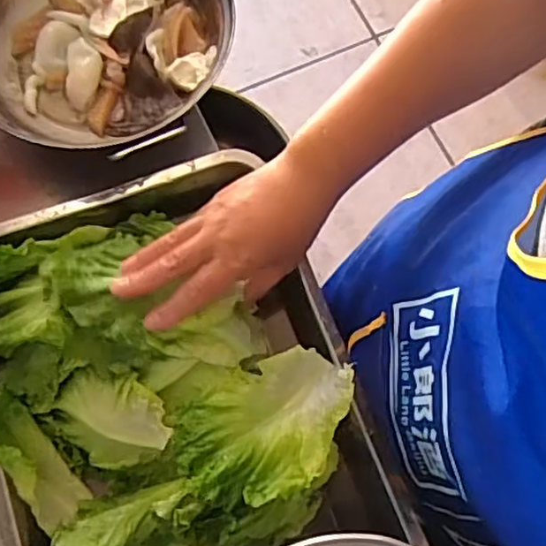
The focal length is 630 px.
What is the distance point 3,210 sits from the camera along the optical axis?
65.5 cm

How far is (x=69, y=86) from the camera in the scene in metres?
0.591

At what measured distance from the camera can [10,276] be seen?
50.6 cm

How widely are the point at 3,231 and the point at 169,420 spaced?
214mm

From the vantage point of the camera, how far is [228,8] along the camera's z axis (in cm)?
57.5

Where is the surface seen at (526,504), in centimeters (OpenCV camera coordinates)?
(12.3, 11.3, 30.8)

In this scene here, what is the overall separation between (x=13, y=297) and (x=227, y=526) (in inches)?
9.67

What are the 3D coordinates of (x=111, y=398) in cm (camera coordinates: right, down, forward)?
(-12.7, 9.8, 47.9)

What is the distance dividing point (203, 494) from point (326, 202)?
8.92 inches

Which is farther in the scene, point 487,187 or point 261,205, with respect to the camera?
point 261,205

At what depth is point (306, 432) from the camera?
0.469 m

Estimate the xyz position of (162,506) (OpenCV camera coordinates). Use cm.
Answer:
(-7.7, 16.1, 42.1)

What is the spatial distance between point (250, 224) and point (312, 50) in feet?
4.296

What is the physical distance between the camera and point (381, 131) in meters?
0.450

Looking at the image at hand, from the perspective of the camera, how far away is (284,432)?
0.466 meters

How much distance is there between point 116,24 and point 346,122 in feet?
0.934

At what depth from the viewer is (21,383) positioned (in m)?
0.498

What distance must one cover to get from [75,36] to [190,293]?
0.318 meters

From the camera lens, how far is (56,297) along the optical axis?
0.467 metres
